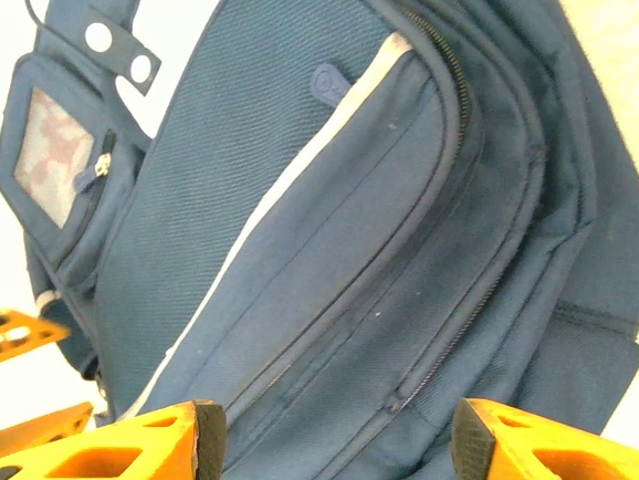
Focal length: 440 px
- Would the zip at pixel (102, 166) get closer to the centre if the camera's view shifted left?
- yes
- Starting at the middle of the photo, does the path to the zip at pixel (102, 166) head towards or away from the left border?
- towards
